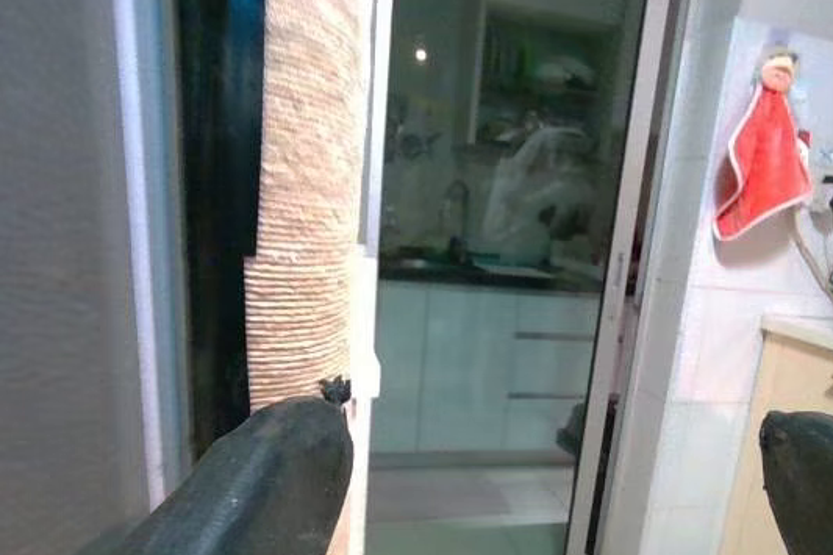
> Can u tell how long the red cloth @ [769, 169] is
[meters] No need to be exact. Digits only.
0.25
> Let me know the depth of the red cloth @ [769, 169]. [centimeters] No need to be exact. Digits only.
120
